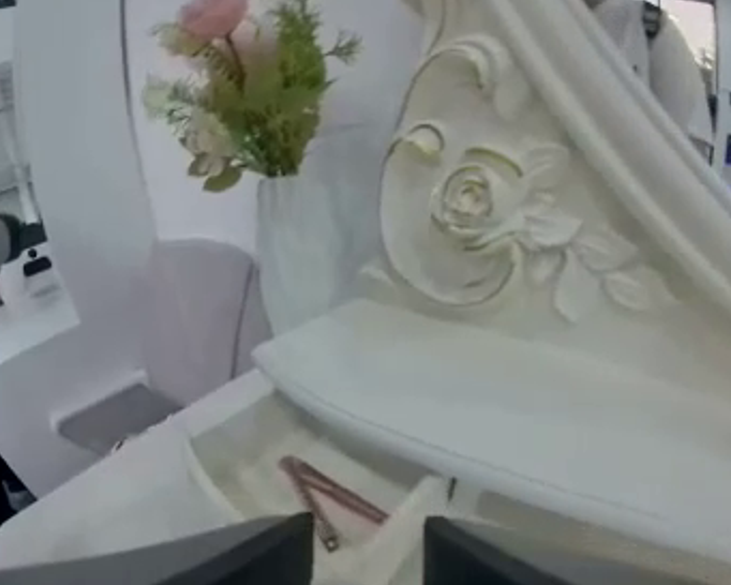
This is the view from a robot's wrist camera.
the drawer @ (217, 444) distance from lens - 19 centimeters
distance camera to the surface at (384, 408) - 17 centimeters
